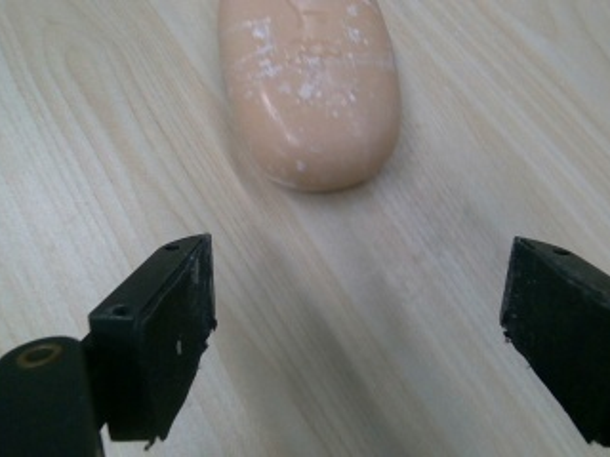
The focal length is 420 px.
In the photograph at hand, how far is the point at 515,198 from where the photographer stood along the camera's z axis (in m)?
0.150

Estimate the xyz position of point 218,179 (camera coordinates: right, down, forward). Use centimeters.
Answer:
(-3.1, -1.7, 14.8)

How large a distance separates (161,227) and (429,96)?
11.1 centimetres

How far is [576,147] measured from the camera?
0.154 m

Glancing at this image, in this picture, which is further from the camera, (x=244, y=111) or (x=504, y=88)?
(x=504, y=88)

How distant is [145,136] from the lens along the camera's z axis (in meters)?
0.151

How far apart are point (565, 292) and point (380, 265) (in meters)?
0.073

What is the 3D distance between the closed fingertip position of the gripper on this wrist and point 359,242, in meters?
0.033

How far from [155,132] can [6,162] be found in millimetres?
52

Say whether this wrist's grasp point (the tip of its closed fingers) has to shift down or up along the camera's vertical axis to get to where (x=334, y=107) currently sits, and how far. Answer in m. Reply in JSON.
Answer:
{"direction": "up", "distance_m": 0.043}

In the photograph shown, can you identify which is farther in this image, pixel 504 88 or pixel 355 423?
pixel 504 88

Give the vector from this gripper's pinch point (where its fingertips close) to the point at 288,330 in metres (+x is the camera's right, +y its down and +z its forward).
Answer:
(-0.018, 0.027, 0.026)

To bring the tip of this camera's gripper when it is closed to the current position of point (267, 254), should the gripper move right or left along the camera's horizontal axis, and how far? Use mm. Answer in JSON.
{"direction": "left", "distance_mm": 25}

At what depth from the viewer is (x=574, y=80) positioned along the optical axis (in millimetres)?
160

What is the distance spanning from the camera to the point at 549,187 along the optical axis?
15.1cm

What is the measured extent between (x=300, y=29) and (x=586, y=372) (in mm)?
119

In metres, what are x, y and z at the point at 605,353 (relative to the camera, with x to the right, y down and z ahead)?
(0.048, 0.020, 0.065)

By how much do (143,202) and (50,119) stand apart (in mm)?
47

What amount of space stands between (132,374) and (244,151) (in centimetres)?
10.0

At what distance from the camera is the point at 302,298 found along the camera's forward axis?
0.460ft

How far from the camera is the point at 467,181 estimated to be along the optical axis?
0.151m

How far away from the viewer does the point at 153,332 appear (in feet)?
0.219

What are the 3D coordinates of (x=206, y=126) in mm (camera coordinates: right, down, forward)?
(-36, -37, 152)

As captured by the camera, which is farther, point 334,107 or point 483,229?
point 483,229

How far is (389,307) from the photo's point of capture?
14.0 cm
